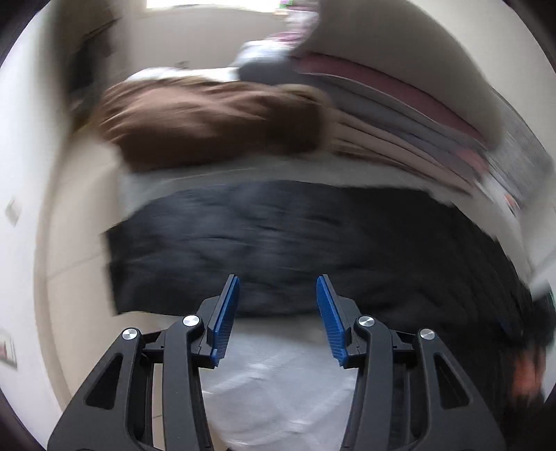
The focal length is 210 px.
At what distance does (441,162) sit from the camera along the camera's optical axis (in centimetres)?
58.9

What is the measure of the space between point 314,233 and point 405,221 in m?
0.22

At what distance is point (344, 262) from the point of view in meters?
0.28

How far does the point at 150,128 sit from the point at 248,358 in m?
0.38

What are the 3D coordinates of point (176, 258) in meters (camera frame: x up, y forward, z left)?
(-0.036, 0.233, 0.118)

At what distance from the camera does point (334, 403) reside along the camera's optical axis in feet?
0.59

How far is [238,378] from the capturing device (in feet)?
0.62

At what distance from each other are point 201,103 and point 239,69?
0.21 m

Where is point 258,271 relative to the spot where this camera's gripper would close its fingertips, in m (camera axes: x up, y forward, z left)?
(-0.015, 0.114, 0.021)

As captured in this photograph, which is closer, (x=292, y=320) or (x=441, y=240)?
(x=292, y=320)

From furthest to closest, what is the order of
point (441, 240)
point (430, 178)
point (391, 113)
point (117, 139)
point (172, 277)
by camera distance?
point (430, 178), point (391, 113), point (441, 240), point (117, 139), point (172, 277)

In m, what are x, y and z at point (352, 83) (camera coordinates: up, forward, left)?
(0.355, 0.415, -0.185)

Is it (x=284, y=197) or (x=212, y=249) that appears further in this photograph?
(x=284, y=197)

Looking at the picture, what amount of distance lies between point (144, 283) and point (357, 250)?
0.29 metres

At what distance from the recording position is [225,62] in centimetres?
147.4

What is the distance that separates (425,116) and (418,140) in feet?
0.32

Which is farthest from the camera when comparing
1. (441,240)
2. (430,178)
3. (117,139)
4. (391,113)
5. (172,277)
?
(430,178)

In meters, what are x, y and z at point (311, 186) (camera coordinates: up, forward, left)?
(0.071, 0.361, -0.059)

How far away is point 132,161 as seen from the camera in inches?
12.48

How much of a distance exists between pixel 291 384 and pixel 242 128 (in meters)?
0.41

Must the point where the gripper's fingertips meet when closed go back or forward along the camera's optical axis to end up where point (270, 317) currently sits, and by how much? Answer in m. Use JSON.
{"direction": "forward", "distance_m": 0.102}

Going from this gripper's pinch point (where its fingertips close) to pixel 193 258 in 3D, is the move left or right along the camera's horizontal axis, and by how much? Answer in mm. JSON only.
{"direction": "left", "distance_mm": 97}

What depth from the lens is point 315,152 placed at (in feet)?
1.52

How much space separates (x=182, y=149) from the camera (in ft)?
1.10

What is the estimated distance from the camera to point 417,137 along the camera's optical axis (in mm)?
546

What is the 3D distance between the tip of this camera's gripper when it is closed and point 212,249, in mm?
139

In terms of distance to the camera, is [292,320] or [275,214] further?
[275,214]
